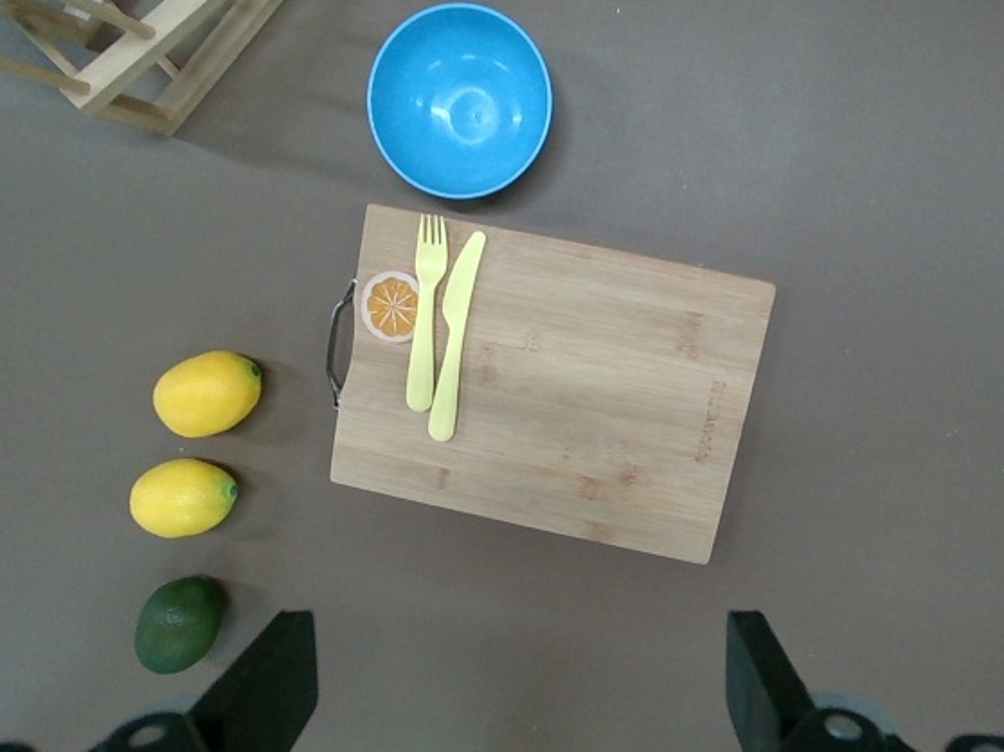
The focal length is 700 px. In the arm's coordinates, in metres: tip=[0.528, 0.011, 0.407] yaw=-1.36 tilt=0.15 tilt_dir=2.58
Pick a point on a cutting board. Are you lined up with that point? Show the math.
Cutting board: pixel (610, 362)
Spot straight below the gripper: (605, 343)
Offset right in the image: about 0.004 m
Offset up in the image: about -0.015 m
Image right, in the arm's axes = (cos(yaw), sin(yaw)) = (cos(-1.36), sin(-1.36)) = (0.209, -0.978)
Image up, in the arm's axes = (-sin(yaw), cos(yaw)) = (0.978, 0.209)
Move = offset right * image right + offset up * image up = 0.004 * (0.209, -0.978) + (-0.015) * (0.978, 0.209) = (-0.014, -0.007) m
Target = tip + move = (0.528, 0.011) + (-0.014, -0.007) = (0.514, 0.004) m
Length of the move = sqrt((-0.014)^2 + (-0.007)^2) = 0.016 m
Lined up (within 0.02 m)? 0.016 < 0.02, so yes
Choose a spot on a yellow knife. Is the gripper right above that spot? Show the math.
Yellow knife: pixel (459, 290)
Spot straight below the gripper: (605, 343)
Offset right in the image: about -0.114 m
Offset up in the image: about 0.044 m
Image right, in the arm's axes = (cos(yaw), sin(yaw)) = (cos(-1.36), sin(-1.36)) = (0.209, -0.978)
Image up, in the arm's axes = (-sin(yaw), cos(yaw)) = (0.978, 0.209)
Move = offset right * image right + offset up * image up = -0.114 * (0.209, -0.978) + 0.044 * (0.978, 0.209) = (0.019, 0.121) m
Target = tip + move = (0.528, 0.011) + (0.019, 0.121) = (0.547, 0.132) m
Length of the move = sqrt(0.019^2 + 0.121^2) = 0.122 m
Lined up (within 0.02 m)? 0.122 >= 0.02, so no
